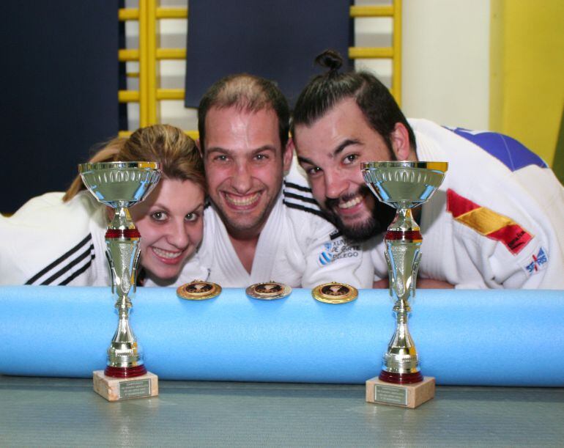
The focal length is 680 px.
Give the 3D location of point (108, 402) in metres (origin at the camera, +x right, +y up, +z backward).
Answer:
(-0.33, -0.33, -1.28)

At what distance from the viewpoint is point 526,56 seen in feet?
10.0

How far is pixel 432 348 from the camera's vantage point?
1.36 meters

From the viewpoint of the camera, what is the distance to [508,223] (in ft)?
6.40

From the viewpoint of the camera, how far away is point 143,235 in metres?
1.96

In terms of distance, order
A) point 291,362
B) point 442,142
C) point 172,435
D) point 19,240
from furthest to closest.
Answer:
point 442,142 > point 19,240 > point 291,362 > point 172,435

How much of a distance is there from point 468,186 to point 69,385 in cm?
126

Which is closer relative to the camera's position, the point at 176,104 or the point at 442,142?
the point at 442,142

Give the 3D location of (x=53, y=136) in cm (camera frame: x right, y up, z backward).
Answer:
(-113, 44, -340)

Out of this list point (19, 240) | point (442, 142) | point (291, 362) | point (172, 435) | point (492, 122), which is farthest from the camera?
point (492, 122)

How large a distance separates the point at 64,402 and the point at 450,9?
9.17 feet

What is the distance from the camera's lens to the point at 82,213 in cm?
200

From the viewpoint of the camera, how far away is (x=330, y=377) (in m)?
1.39

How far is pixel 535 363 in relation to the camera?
1.33 m

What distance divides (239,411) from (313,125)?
0.99 metres

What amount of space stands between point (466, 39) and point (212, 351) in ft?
8.26

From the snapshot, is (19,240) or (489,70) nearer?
(19,240)

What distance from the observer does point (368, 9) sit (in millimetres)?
3311

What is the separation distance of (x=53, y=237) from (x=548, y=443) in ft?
4.52

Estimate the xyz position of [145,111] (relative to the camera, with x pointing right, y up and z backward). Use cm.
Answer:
(-69, 56, -343)

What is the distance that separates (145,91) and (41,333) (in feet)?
7.19

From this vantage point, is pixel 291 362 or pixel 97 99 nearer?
pixel 291 362

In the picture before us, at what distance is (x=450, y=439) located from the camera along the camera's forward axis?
1.06 meters
